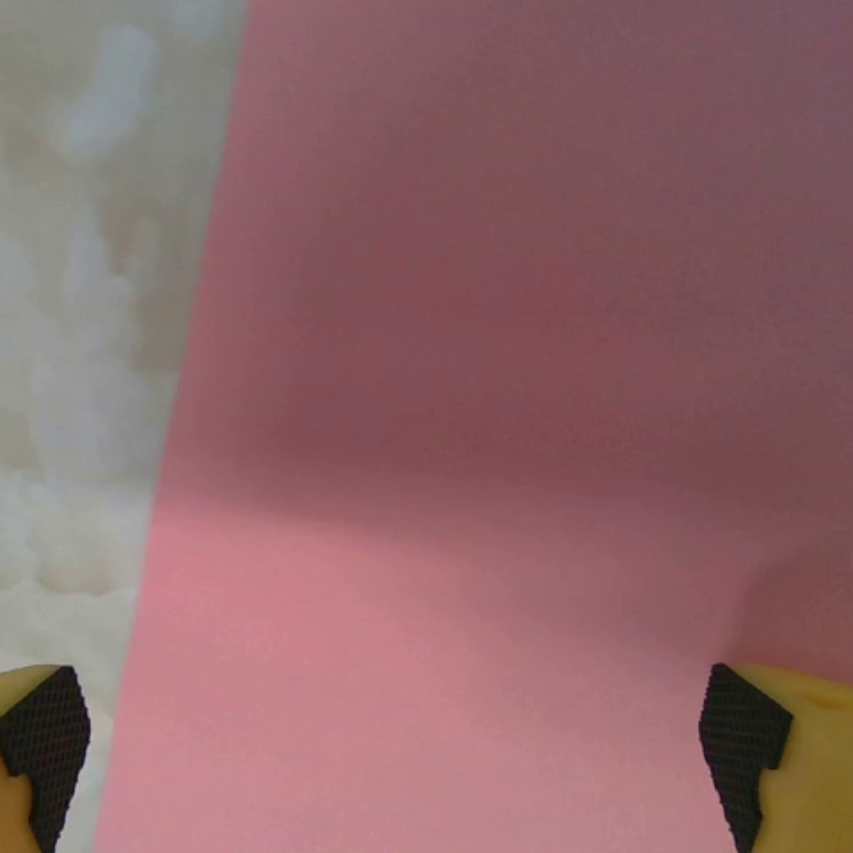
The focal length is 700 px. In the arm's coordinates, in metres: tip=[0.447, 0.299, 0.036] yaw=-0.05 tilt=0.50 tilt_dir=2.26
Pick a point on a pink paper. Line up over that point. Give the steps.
Pink paper: pixel (566, 416)
Going straight down, the gripper lands at: (442, 638)
Error right in the picture ~ 0.019 m
Error up in the picture ~ 0.037 m
Picture right, in the arm's axes = (cos(yaw), sin(yaw)) = (cos(-0.05), sin(-0.05)) = (0.999, -0.050)
Picture up, in the arm's axes = (-sin(yaw), cos(yaw)) = (0.050, 0.999)
Move = error right * picture right + error up * picture up = 0.019 * (0.999, -0.050) + 0.037 * (0.050, 0.999) = (0.021, 0.036) m
Target = tip + move = (0.447, 0.299) + (0.021, 0.036) = (0.468, 0.335) m
Distance to move = sqrt(0.021**2 + 0.036**2) = 0.042 m
Already lined up (within 0.02 m)? 0.042 >= 0.02, so no
